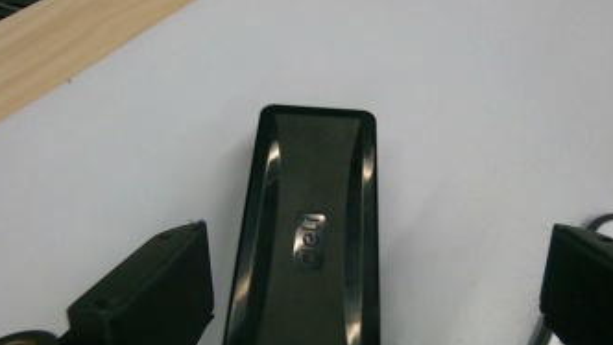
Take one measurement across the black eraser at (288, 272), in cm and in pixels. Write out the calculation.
Physical size ≈ 4.8 cm
Edges: (235, 272), (377, 272)
Apparent size = 377 - 235 = 142 px
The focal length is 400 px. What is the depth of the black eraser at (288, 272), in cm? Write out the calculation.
Depth = focal length · physical size / apparent size = 400 · 4.8 / 142 = 13.5 cm
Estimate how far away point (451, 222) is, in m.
0.182
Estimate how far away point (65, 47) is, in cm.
23.3
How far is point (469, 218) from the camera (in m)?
0.184
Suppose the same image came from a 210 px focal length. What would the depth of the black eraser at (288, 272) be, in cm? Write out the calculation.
Depth = focal length · physical size / apparent size = 210 · 4.8 / 142 = 7.1 cm
